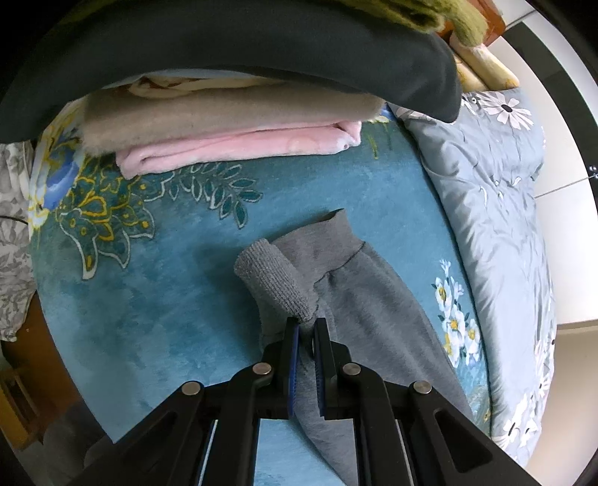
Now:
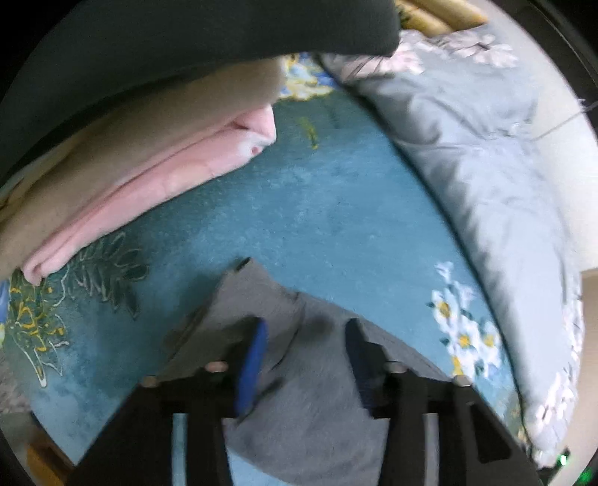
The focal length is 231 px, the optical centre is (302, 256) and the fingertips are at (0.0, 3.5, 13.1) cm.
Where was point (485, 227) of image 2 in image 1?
[477, 241]
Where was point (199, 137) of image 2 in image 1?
[317, 124]
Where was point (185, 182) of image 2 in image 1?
[301, 149]
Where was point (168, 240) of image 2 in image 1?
[278, 182]
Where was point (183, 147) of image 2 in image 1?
[307, 126]
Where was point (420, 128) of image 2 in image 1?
[445, 164]
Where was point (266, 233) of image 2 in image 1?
[343, 200]
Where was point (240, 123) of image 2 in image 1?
[341, 126]
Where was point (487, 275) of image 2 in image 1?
[475, 279]
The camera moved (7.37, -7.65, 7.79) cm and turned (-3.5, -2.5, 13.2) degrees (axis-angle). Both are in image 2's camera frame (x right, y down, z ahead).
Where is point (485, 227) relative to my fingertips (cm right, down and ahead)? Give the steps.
In image 1: (477, 241)
Lens distortion: too large to triangulate
Estimated depth ~ 22.5 cm
Right of the camera ~ 23.5 cm
Down from the camera ~ -3.6 cm
From the fingertips = (right, down, depth) - fingertips = (23.5, -3.6, 22.5) - (0.0, 3.5, 13.1) = (23.5, -7.1, 9.4) cm
If I closed now, would that point be between the fingertips? no
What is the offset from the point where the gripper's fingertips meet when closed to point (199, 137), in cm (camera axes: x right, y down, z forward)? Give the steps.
In image 1: (317, 124)
Lens distortion: too large to triangulate
Estimated depth ~ 14.3 cm
Right of the camera ~ -7.7 cm
Down from the camera ~ -8.8 cm
From the fingertips = (right, down, depth) - fingertips = (-7.7, -8.8, 14.3) - (0.0, 3.5, 13.1) = (-7.7, -12.3, 1.2) cm
If I closed now, would that point be between the fingertips? no
